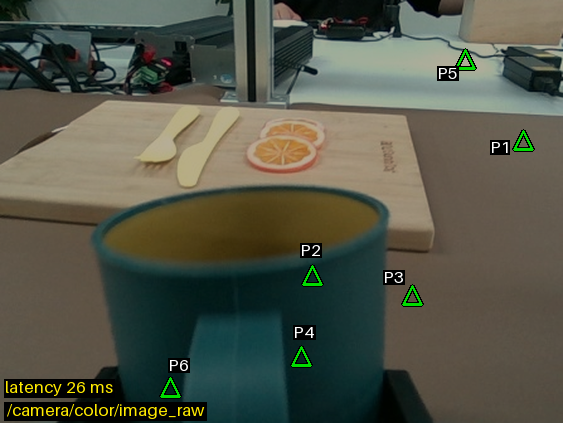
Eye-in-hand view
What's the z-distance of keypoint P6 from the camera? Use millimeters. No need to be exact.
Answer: 114 mm.
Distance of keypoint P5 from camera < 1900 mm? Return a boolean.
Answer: True
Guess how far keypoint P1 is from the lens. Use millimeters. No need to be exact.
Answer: 492 mm.
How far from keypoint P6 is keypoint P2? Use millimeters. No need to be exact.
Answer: 43 mm.
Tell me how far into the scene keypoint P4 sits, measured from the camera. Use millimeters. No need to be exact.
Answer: 111 mm.
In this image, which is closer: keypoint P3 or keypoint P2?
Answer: Keypoint P2.
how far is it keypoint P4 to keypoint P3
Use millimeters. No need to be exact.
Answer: 173 mm.
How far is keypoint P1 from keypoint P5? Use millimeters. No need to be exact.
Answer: 468 mm.
